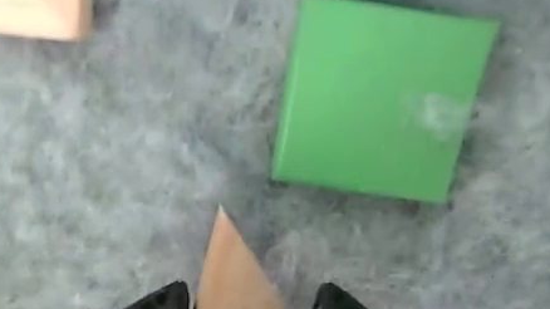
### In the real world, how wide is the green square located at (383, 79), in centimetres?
3.6 cm.

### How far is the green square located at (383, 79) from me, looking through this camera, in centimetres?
10.6 cm.

